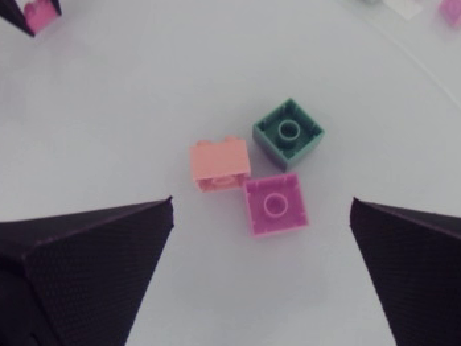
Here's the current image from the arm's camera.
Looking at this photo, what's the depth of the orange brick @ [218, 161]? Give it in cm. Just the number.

16.0

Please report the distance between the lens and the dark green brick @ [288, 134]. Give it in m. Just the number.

0.189

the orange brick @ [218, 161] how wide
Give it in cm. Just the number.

3.2

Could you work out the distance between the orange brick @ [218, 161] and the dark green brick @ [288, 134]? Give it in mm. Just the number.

51

